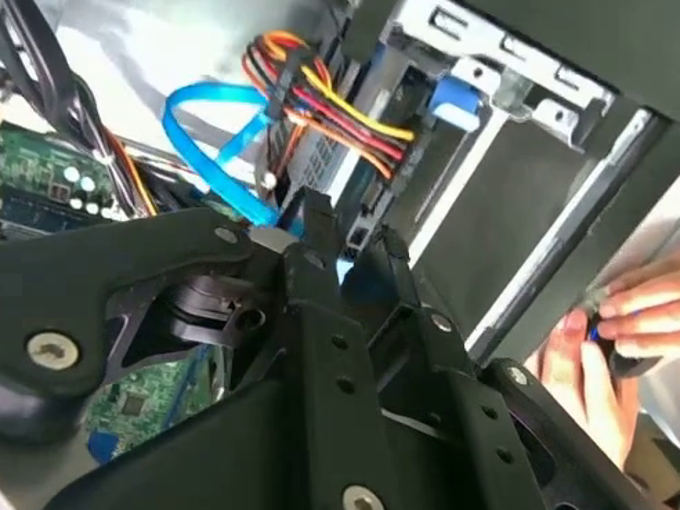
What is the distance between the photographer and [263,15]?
304mm

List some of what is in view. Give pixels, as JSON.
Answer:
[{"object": "flat blue disk wire", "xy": [191, 130]}]

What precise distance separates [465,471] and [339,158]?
144 mm

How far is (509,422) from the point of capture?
0.092 meters

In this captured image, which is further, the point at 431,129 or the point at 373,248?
the point at 431,129

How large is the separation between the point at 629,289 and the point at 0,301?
456 mm

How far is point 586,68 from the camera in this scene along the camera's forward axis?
0.172 meters

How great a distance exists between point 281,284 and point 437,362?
0.112ft

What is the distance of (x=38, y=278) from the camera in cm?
7.4

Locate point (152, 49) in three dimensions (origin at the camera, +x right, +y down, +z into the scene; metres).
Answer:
(-0.104, -0.114, 0.300)

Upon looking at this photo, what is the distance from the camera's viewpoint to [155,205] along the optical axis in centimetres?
27.7

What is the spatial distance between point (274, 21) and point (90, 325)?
27.3 cm

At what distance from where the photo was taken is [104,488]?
0.057m

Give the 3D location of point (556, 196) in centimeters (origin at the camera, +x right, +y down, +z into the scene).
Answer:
(8.9, -2.4, 23.1)

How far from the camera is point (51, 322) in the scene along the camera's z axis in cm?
6.8

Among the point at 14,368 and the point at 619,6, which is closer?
the point at 14,368

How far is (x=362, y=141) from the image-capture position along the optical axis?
0.610 feet

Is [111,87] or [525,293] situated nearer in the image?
[525,293]
